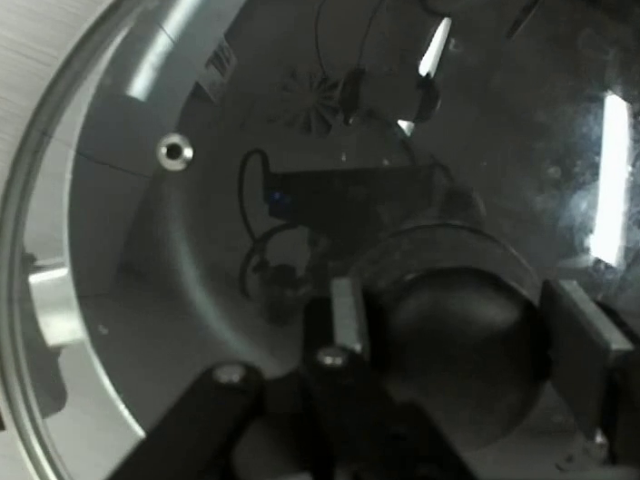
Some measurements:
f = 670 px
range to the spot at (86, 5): 31.9 centimetres.
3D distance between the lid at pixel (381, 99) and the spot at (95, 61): 8.9 centimetres.
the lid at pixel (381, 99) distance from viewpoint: 21.0 centimetres.
